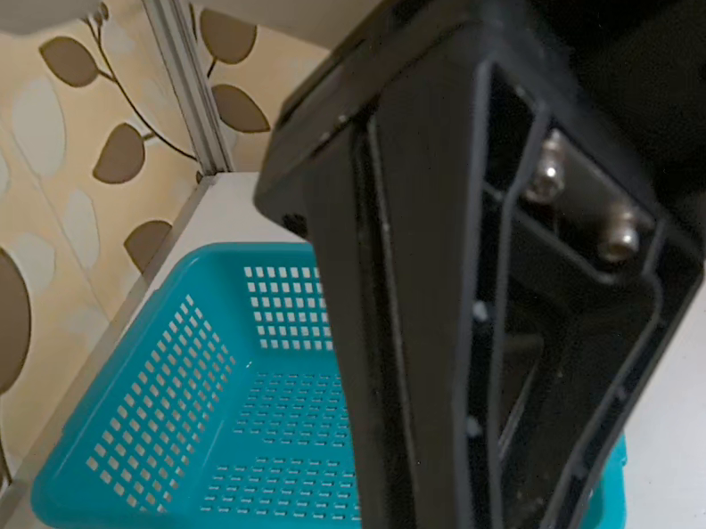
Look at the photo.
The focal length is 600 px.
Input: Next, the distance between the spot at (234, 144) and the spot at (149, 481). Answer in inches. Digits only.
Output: 23.5
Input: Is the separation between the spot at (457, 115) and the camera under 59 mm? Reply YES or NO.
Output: NO
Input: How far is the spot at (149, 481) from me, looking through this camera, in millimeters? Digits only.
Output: 443
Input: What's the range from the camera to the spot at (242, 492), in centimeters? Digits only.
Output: 46.9
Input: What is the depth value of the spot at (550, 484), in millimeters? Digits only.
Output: 89
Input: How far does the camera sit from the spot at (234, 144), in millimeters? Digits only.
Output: 954
